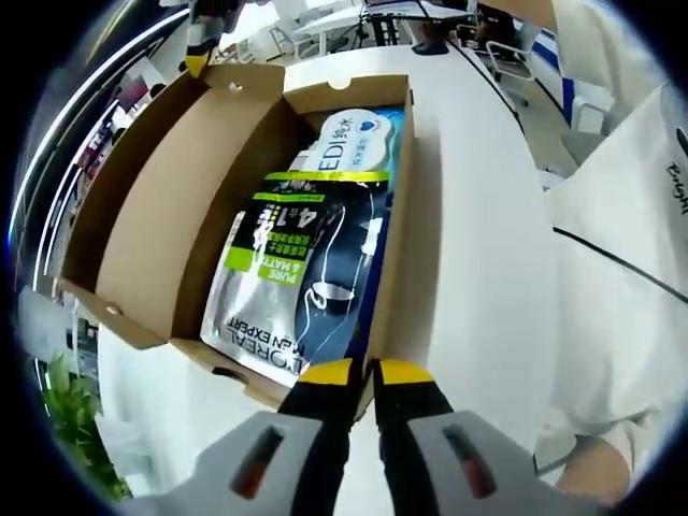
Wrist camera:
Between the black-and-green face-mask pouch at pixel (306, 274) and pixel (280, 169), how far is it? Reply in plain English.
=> Somewhere around 6.1 inches.
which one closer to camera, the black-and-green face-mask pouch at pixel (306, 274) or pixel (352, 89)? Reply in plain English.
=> That would be the black-and-green face-mask pouch at pixel (306, 274).
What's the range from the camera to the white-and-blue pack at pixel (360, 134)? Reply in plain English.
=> 7.2 inches.
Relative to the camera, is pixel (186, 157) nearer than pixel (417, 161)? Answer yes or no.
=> yes
